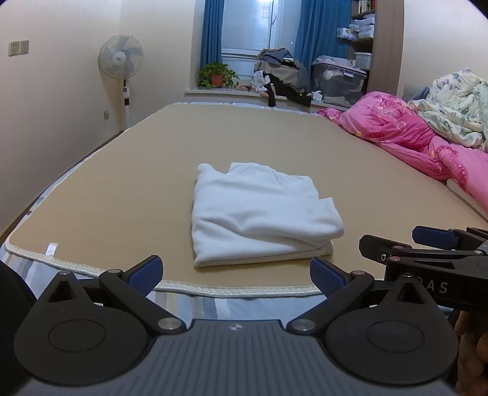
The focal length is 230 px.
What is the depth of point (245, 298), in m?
0.284
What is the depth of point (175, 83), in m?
2.010
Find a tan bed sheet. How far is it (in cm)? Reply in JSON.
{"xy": [122, 208], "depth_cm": 42.9}
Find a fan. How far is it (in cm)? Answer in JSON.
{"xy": [121, 57], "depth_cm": 151.6}
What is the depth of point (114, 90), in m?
1.827
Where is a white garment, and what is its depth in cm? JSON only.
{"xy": [253, 213], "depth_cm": 36.8}
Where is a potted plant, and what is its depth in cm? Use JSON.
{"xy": [216, 75], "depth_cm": 227.3}
